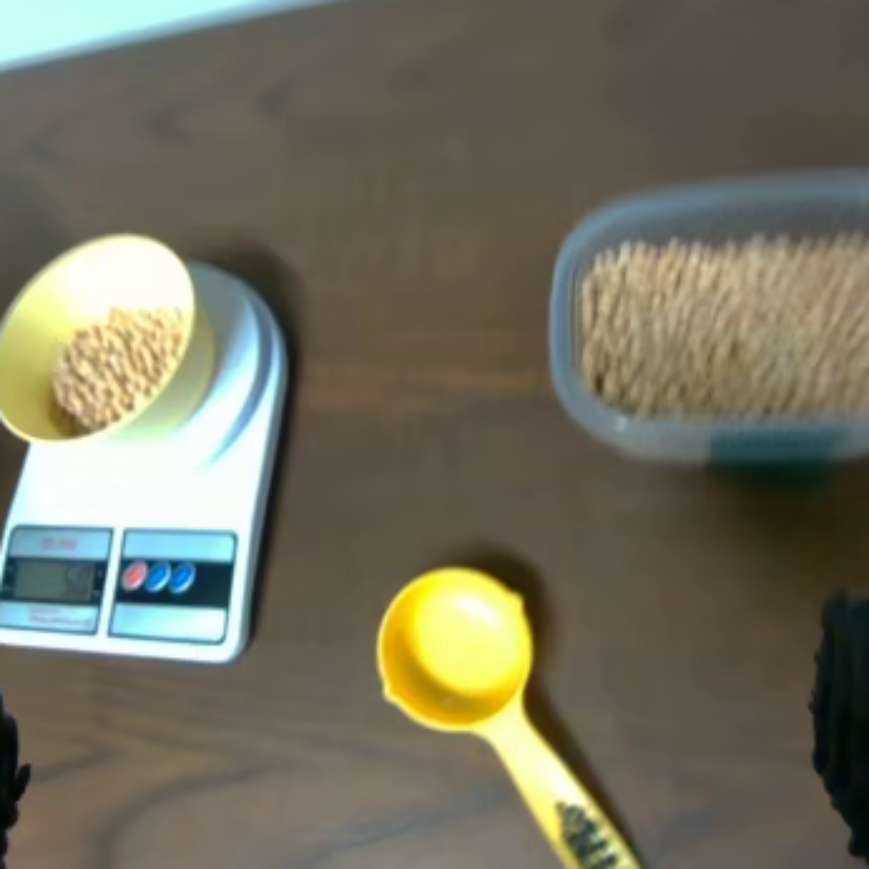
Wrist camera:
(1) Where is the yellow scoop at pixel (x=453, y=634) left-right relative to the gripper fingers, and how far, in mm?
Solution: right by 30
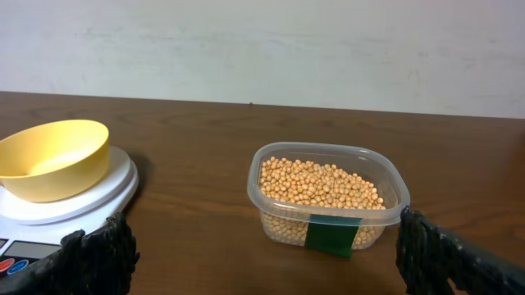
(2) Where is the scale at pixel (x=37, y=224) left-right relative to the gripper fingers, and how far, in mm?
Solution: left by 231
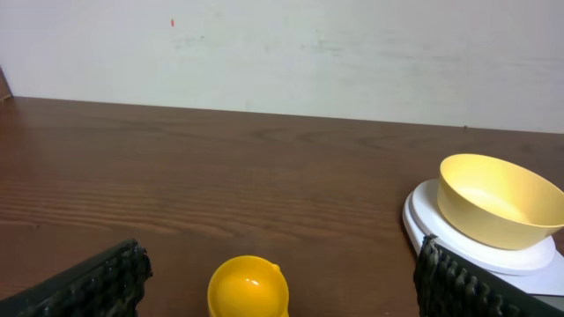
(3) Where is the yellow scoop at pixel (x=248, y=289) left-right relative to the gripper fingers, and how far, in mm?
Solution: left by 31
